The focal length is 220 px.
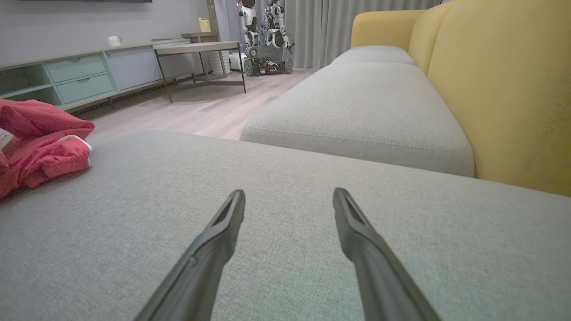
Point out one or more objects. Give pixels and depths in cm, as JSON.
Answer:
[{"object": "yellow backrest", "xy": [499, 89], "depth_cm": 43.2}, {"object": "metal-legged table", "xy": [201, 49], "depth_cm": 183.0}, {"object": "cabinet", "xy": [75, 76], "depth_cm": 158.3}]

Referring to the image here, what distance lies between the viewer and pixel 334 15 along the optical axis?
3003mm

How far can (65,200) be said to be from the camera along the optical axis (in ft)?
0.882

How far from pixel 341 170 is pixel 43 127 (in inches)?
18.39

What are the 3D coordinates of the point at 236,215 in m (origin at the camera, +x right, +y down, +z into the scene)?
(-0.021, 0.016, 0.093)

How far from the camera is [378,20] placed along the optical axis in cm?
220.4

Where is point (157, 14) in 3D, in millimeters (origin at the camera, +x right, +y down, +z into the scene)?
(-1443, -1839, 2397)

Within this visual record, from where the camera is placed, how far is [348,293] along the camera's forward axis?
15.4cm

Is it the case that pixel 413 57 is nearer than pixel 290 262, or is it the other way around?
pixel 290 262

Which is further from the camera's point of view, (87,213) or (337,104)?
(337,104)

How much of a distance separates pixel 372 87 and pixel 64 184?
791mm

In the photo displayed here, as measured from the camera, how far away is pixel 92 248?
0.202 metres

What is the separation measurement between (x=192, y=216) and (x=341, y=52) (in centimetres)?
365.0

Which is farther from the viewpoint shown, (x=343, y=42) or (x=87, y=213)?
(x=343, y=42)

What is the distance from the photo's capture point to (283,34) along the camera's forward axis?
294.2 centimetres

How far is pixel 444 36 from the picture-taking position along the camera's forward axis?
37.65 inches

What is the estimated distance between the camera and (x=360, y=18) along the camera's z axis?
7.597ft

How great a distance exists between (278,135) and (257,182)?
28.6 cm
